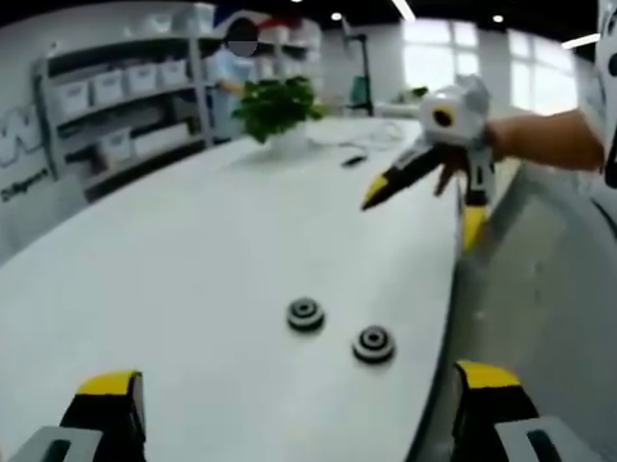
Q1. Depth reading at the spot at x=161, y=46?
a. 1.19m
b. 1.89m
c. 2.99m
d. 0.75m
A1. b. 1.89m

Q2. Depth reading at the spot at x=166, y=426?
a. 0.30m
b. 0.19m
A2. b. 0.19m

Q3. Depth reading at the spot at x=338, y=63?
a. 4.31m
b. 8.64m
c. 17.36m
d. 34.85m
A3. a. 4.31m

Q4. Depth reading at the spot at x=410, y=134?
a. 2.50m
b. 1.27m
A4. b. 1.27m

Q5. Depth reading at the spot at x=331, y=54?
a. 7.52m
b. 4.27m
c. 2.43m
A5. b. 4.27m

Q6. Depth reading at the spot at x=70, y=285?
a. 0.62m
b. 0.39m
c. 0.98m
A6. b. 0.39m

